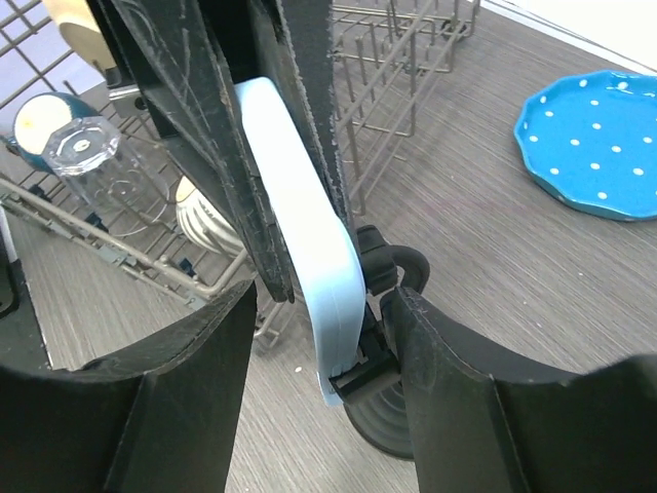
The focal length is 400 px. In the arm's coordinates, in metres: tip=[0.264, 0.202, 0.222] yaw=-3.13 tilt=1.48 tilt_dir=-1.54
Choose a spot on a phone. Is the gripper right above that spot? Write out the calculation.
Phone: at (308, 257)
Spot straight below the gripper: (322, 294)
Gap right in the image ≈ 0.008 m (measured parallel to the ground, though from here the point appears left of the landing spot)
Gap up in the image ≈ -0.025 m (measured parallel to the ground, though from here the point appears above the landing spot)
Image right, in the arm's axes = (cos(yaw), sin(yaw)) = (cos(-3.13), sin(-3.13)) = (-1.000, -0.012)
Image up, in the arm's axes = (-sin(yaw), cos(yaw)) = (0.012, -1.000)
Move = gap right × image right + gap up × image up = 0.008 × (-1.000, -0.012) + (-0.025) × (0.012, -1.000) = (-0.008, 0.025) m
New position = tip + move = (0.264, 0.202) + (-0.008, 0.025) = (0.256, 0.227) m
Length of the move = √((-0.008)² + 0.025²) = 0.026 m
Lined up (within 0.02 m)? 0.026 ≥ 0.02, so no
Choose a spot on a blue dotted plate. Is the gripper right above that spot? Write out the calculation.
Blue dotted plate: at (595, 139)
Spot straight below the gripper: (322, 294)
Gap right in the image ≈ 0.253 m
Gap up in the image ≈ 0.257 m
Image right, in the arm's axes = (cos(yaw), sin(yaw)) = (cos(-3.13), sin(-3.13)) = (-1.000, -0.012)
Image up, in the arm's axes = (-sin(yaw), cos(yaw)) = (0.012, -1.000)
Move = gap right × image right + gap up × image up = 0.253 × (-1.000, -0.012) + 0.257 × (0.012, -1.000) = (-0.250, -0.260) m
New position = tip + move = (0.264, 0.202) + (-0.250, -0.260) = (0.014, -0.058) m
Length of the move = √((-0.250)² + (-0.260)²) = 0.361 m
Lined up (within 0.02 m)? 0.361 ≥ 0.02, so no
